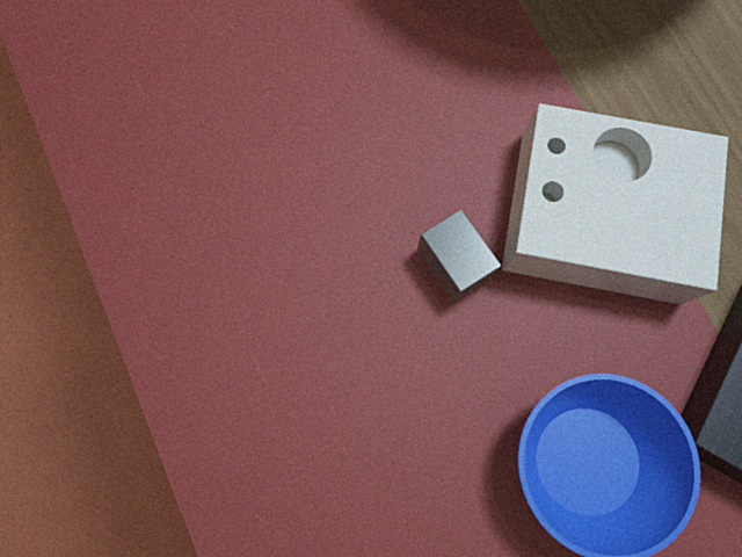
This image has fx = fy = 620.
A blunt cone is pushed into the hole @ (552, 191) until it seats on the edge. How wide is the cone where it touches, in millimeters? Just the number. 11
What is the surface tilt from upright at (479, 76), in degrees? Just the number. 90
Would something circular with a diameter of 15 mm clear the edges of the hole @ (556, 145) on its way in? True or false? False.
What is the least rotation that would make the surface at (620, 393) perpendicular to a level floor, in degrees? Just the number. 23
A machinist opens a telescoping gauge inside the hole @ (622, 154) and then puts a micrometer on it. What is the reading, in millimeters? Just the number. 31
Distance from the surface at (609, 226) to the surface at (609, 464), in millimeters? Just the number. 121
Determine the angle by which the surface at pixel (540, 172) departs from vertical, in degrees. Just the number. 90
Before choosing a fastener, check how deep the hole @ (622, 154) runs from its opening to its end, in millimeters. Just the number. 16
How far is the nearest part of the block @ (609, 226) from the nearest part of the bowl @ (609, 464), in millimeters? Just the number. 51
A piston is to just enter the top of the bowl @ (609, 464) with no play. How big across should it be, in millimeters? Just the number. 78
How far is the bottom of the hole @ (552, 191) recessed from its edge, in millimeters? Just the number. 15
